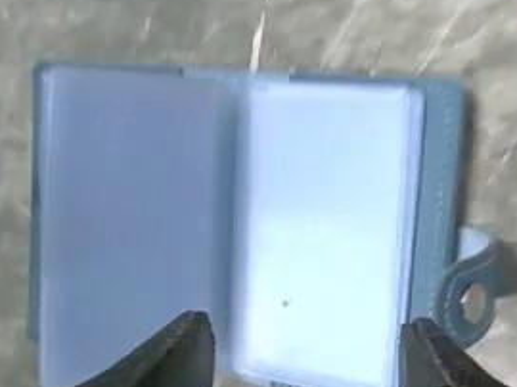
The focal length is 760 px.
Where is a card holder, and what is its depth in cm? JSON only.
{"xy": [278, 204], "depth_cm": 24.1}
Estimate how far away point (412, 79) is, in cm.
22.0
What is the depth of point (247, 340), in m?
0.25
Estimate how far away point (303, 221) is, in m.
0.24
